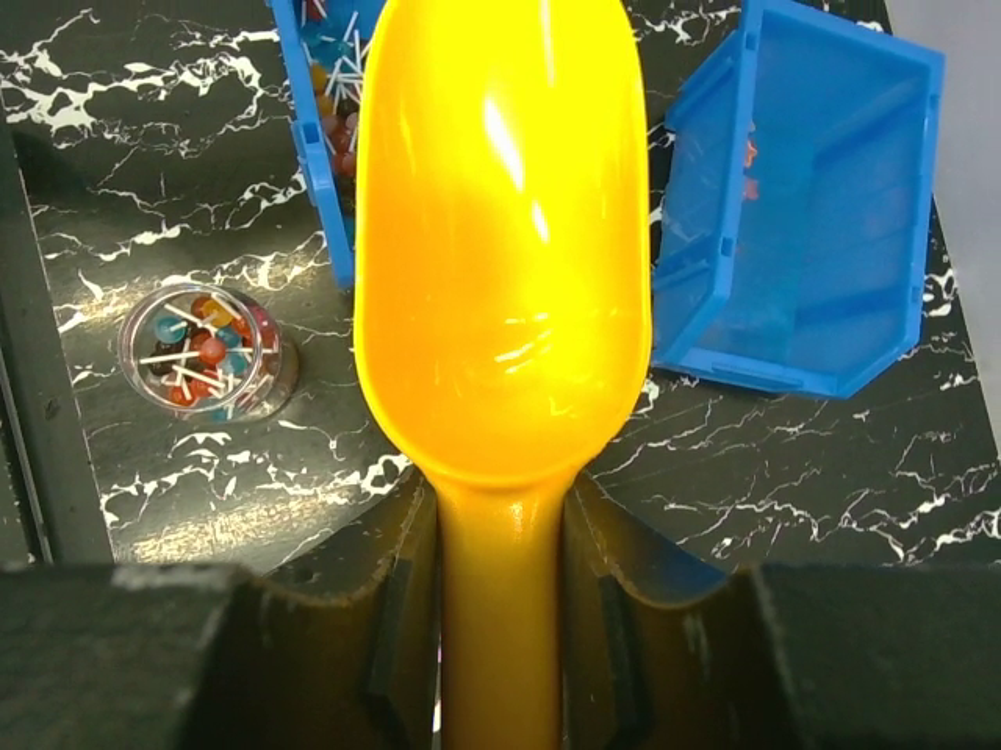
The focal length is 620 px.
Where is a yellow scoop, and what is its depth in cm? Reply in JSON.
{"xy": [502, 305], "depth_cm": 13.2}
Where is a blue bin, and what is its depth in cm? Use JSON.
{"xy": [798, 207], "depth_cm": 51.0}
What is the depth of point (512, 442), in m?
0.114
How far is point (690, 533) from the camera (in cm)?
9.2
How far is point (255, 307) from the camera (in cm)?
32.0
